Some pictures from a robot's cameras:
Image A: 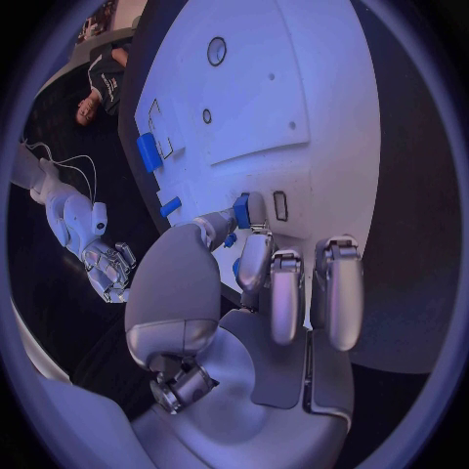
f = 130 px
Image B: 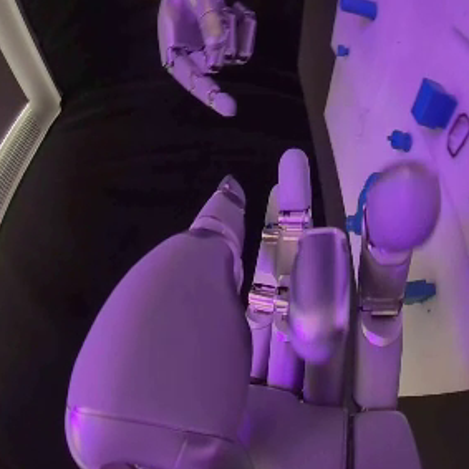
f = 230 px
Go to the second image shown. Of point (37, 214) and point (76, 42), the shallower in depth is point (37, 214).
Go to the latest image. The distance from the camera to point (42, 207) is 814 mm.
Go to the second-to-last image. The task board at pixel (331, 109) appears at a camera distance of 58 mm.
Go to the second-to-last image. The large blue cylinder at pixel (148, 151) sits 192 mm from the camera.
